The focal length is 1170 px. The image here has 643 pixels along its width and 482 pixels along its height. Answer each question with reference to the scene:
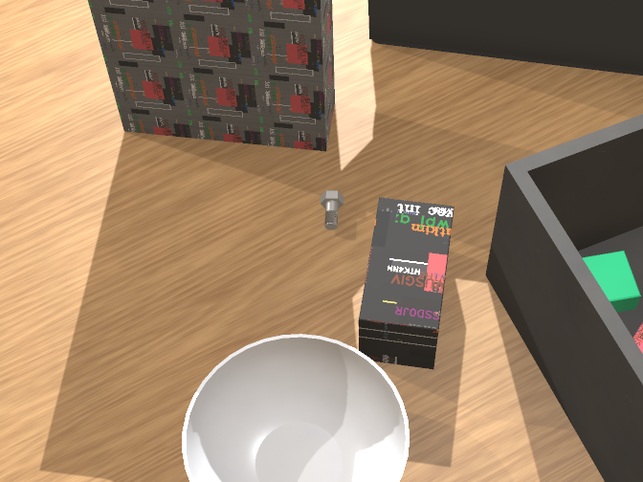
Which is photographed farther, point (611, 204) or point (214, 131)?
point (214, 131)

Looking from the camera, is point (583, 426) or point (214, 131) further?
point (214, 131)

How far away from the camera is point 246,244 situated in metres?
1.082

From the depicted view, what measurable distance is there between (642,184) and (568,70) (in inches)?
8.44

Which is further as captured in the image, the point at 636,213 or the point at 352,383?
the point at 636,213

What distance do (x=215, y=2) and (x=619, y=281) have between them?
1.379 feet

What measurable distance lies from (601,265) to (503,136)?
0.591ft

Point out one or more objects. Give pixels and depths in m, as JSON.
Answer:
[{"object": "box", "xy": [405, 282], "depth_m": 0.971}, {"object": "bolt", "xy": [331, 208], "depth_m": 1.082}]

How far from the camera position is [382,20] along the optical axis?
3.819ft

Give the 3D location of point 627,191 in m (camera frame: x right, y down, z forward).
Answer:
(0.263, -0.042, 1.008)

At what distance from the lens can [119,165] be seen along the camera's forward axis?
3.718 ft

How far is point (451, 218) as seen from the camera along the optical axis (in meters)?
1.003

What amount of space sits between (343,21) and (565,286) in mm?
461

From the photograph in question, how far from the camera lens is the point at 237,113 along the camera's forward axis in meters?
1.103

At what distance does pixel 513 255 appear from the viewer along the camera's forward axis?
0.969m

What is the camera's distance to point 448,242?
99.0cm

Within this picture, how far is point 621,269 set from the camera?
3.361 ft

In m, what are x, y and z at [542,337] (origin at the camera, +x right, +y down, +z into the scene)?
(0.183, 0.080, 0.972)
